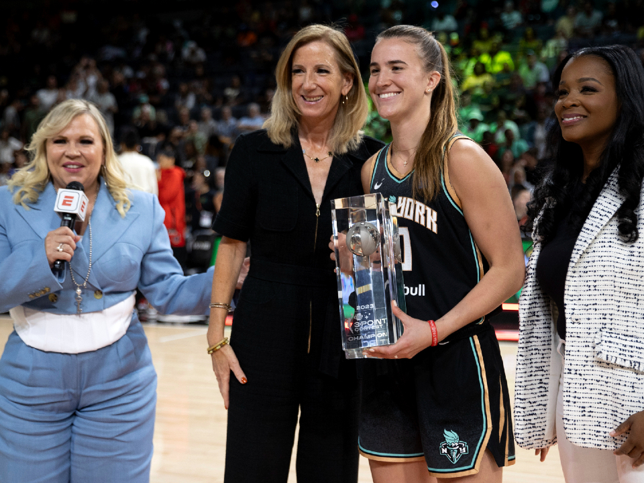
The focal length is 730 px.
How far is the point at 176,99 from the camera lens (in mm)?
14058

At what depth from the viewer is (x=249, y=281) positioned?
7.05 ft

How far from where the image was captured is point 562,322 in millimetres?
1787

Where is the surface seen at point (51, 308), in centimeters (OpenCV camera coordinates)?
(-82, 20, 222)

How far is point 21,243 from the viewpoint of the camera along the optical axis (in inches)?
86.9

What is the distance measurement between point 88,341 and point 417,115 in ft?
3.94

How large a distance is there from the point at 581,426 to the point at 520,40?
10.8 m

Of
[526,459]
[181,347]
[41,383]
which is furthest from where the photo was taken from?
[181,347]

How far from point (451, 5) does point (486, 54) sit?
2.40m

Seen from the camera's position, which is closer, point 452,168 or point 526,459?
point 452,168

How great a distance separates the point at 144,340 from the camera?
7.86 feet

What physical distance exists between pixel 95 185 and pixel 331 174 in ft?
2.67

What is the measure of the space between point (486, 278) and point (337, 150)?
0.66 meters

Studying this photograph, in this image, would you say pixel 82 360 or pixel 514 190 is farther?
pixel 514 190

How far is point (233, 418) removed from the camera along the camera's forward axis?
2101 mm

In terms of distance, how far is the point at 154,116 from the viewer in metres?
12.7

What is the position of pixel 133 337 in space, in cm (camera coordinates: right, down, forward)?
(-61, 31, 235)

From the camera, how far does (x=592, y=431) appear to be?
5.40ft

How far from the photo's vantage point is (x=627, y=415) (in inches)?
62.9

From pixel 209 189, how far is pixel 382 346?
27.1 ft

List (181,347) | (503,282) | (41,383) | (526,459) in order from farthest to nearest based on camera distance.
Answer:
(181,347) → (526,459) → (41,383) → (503,282)

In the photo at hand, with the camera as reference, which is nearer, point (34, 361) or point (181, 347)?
point (34, 361)

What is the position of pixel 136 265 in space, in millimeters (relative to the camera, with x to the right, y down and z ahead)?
(-594, 76, 2330)
